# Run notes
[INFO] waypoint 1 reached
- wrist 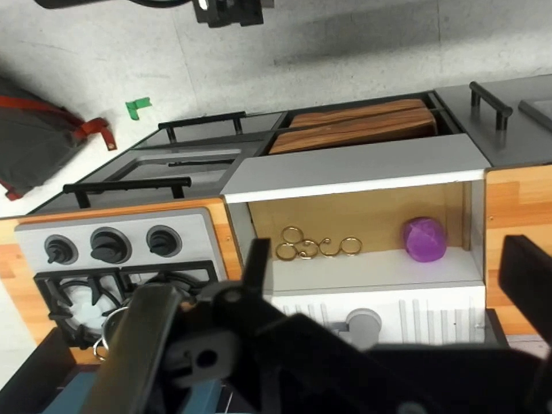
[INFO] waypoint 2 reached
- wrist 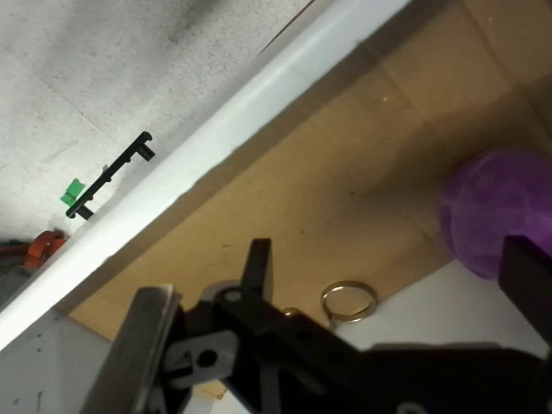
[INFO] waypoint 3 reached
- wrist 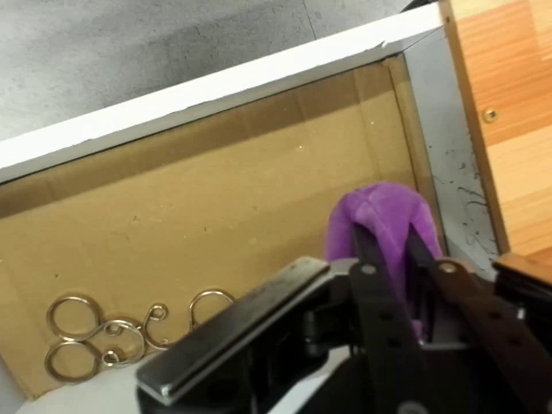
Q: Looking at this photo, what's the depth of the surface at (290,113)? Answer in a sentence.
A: It's roughly 285mm from the lens.
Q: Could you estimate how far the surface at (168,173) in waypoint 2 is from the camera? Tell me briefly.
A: Maybe 147mm.
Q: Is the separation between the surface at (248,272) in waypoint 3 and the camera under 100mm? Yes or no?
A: No.
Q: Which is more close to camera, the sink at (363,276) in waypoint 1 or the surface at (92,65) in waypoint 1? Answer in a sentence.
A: The sink at (363,276) in waypoint 1 sits closer.
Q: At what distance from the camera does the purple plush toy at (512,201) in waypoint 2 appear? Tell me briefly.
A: Close to 183mm.
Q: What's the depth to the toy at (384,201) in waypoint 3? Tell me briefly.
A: Close to 161mm.
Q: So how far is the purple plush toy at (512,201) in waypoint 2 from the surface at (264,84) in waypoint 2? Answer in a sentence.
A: I'd say 127mm.
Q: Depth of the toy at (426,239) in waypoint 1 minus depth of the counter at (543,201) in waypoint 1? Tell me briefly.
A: By about 124mm.
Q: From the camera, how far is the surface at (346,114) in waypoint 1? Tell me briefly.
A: 955mm, roughly.
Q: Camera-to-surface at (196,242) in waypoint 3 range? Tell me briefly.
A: Looks like 306mm.
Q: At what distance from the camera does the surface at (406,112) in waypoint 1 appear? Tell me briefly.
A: Looks like 831mm.
